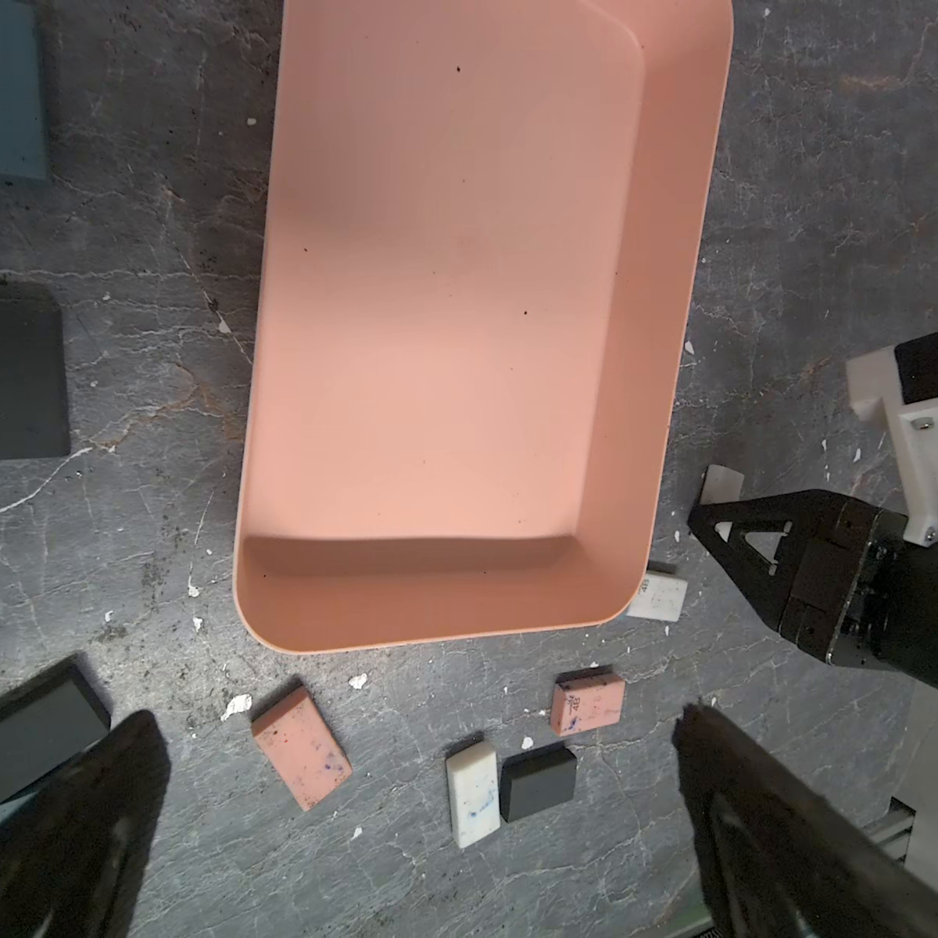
Compared with the white eraser at (474, 764), which side edge of the frame is the black eraser at (31, 731) closer to, left or right?
=> left
If you trim the photo inward from its right edge, which gets cut off first, the black eraser at (31, 731) or the white eraser at (474, 764)?
=> the white eraser
By the rule that equal-sized things look smaller with distance, which of two equal-sized objects at these positions would seem smallest, the white eraser at (474, 764) or the black eraser at (31, 731)?
=> the white eraser
